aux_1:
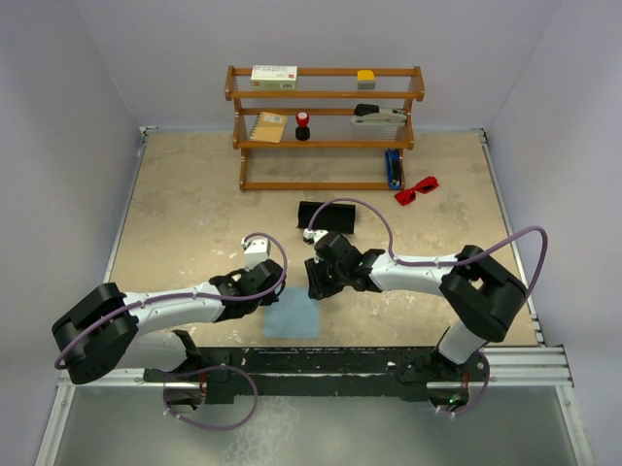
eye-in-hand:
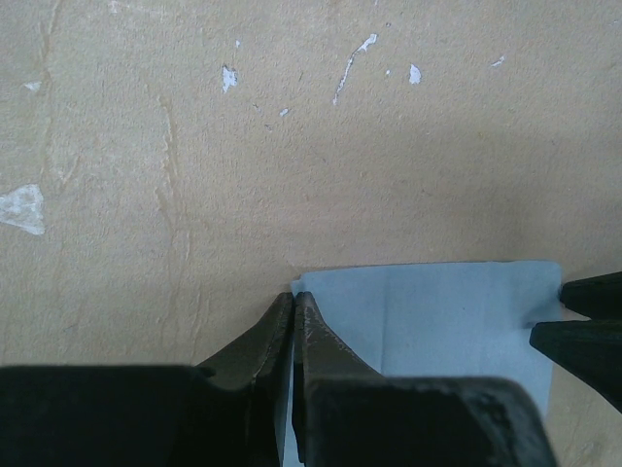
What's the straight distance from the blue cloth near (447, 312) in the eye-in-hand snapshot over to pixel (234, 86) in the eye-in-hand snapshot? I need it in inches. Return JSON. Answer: {"result_in": 5.0}
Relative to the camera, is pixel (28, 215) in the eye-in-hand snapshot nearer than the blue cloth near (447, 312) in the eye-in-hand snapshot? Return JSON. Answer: {"result": true}
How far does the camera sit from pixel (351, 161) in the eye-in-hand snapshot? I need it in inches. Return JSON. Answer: {"result_in": 5.8}
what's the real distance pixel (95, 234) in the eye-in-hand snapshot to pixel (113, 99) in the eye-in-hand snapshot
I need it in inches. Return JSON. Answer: {"result_in": 1.9}
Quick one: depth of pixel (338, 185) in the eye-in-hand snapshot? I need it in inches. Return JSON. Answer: {"result_in": 5.9}
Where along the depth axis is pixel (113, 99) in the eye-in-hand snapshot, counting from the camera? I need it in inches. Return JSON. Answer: {"result_in": 5.1}
